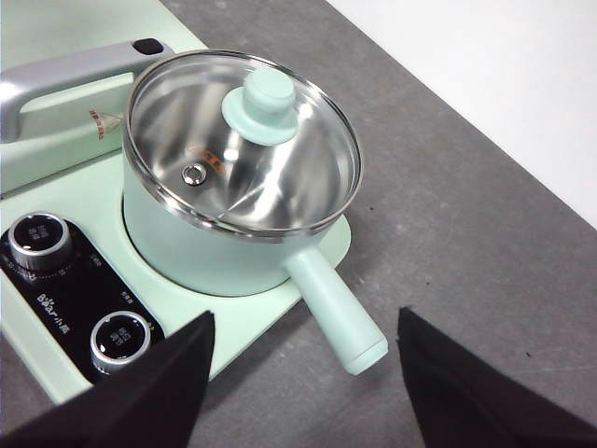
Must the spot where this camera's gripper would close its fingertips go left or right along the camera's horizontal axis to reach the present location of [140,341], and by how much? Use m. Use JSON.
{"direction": "left", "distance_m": 0.100}

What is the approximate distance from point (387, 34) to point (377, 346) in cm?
59.5

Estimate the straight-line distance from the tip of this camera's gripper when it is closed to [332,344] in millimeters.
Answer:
146

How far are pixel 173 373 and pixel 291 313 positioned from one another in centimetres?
29.5

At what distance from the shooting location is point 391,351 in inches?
15.54

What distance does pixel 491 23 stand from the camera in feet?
1.93

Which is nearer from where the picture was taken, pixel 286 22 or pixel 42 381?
pixel 42 381

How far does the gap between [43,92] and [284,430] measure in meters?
0.29

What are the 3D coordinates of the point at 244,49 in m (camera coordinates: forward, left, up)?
(0.576, 0.083, 0.236)

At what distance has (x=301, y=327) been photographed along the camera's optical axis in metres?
0.38

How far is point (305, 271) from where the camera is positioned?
27.0 centimetres

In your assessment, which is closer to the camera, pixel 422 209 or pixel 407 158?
pixel 422 209

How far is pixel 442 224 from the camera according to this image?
0.52 meters

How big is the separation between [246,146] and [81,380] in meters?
0.18

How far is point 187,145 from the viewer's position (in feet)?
0.99

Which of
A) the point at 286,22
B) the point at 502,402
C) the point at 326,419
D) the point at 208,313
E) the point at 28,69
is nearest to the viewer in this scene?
the point at 502,402

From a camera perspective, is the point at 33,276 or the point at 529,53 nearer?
the point at 33,276

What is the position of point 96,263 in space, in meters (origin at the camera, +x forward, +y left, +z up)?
(0.286, 0.142, -0.028)

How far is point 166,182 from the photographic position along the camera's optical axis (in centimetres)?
29.0

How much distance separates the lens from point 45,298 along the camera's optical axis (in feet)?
0.86

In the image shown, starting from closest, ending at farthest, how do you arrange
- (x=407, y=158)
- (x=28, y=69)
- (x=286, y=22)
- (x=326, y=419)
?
1. (x=28, y=69)
2. (x=326, y=419)
3. (x=407, y=158)
4. (x=286, y=22)

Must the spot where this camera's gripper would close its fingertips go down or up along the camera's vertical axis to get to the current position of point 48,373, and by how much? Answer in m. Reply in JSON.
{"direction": "down", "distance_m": 0.057}

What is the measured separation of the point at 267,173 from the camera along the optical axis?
31.7cm

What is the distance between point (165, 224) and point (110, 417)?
18.8 centimetres

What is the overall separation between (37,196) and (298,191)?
0.602ft

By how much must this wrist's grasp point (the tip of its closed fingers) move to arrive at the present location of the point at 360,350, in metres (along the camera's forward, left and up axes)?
(0.124, -0.031, -0.045)

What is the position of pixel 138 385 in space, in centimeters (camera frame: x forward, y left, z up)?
(8.2, 3.2, -3.1)
